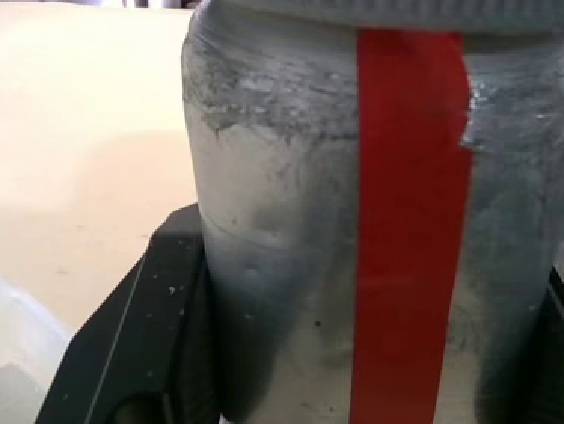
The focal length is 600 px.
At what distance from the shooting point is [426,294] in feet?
0.20

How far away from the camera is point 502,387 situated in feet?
0.24

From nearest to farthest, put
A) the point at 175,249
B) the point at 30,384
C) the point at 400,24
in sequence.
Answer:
the point at 400,24
the point at 175,249
the point at 30,384

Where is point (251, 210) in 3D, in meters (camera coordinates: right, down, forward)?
(-0.003, 0.000, 0.063)

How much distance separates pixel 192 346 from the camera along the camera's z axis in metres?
0.07

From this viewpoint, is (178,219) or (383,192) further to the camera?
(178,219)

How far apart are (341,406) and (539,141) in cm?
3.7

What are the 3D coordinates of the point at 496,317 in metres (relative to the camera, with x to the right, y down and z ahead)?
(0.023, 0.012, 0.064)

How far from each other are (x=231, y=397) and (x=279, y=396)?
0.01 metres

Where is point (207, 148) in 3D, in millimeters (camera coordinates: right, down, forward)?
(-8, -7, 65)

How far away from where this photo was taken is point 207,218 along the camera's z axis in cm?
7.0

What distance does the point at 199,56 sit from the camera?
0.06 metres

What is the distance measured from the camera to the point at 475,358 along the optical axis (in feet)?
0.22

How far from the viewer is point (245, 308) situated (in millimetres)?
70

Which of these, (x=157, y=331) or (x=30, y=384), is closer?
(x=157, y=331)

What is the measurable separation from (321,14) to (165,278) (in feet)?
0.12

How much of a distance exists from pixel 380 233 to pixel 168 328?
0.084ft

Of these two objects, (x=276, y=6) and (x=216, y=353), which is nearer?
(x=276, y=6)

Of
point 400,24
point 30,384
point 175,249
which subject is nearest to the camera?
point 400,24

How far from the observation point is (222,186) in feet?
0.21

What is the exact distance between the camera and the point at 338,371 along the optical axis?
0.07 m

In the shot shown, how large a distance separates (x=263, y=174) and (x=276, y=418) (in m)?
0.03
